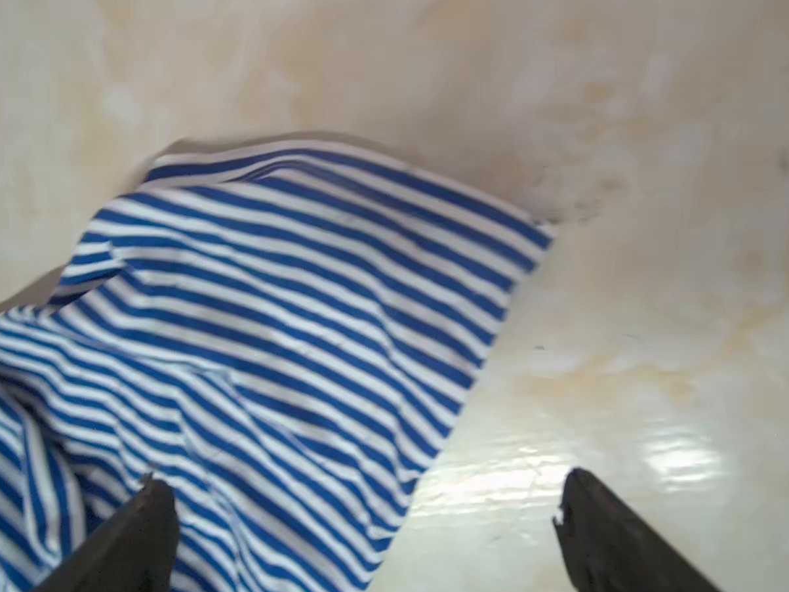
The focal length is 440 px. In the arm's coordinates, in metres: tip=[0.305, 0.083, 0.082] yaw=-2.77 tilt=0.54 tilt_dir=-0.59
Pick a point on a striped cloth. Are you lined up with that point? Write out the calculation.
Striped cloth: at (252, 352)
Going straight down, the gripper lands at: (424, 393)
Gap right in the picture ≈ -0.068 m
Gap up in the picture ≈ 0.009 m
Picture right, in the arm's axes = (cos(yaw), sin(yaw)) = (cos(-2.77), sin(-2.77)) = (-0.932, -0.363)
Picture up, in the arm's axes = (-sin(yaw), cos(yaw)) = (0.363, -0.932)
Move = gap right * picture right + gap up * picture up = -0.068 * (-0.932, -0.363) + 0.009 * (0.363, -0.932) = (0.067, 0.016) m
New position = tip + move = (0.305, 0.083) + (0.067, 0.016) = (0.372, 0.099) m
Length of the move = sqrt(0.067^2 + 0.016^2) = 0.069 m
Lined up (within 0.02 m)? 0.069 >= 0.02, so no
